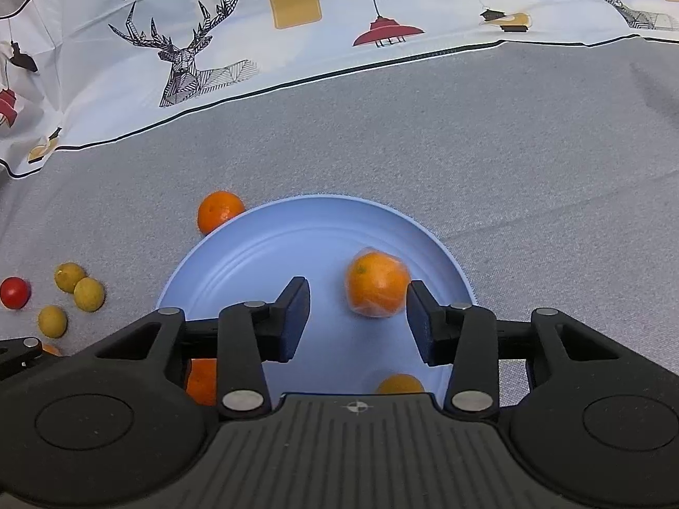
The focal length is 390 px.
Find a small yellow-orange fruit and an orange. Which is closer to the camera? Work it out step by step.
Small yellow-orange fruit: pixel (400, 384), depth ≈ 18.0 cm
Orange: pixel (376, 284), depth ≈ 20.4 cm
Compare the depths: 18.0 < 20.4
Answer: small yellow-orange fruit
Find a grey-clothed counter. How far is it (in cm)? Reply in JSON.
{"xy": [545, 160], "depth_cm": 28.2}
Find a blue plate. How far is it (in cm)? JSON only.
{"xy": [310, 233], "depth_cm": 25.9}
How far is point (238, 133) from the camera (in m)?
0.348
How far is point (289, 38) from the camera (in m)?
0.437
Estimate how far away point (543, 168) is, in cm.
27.8
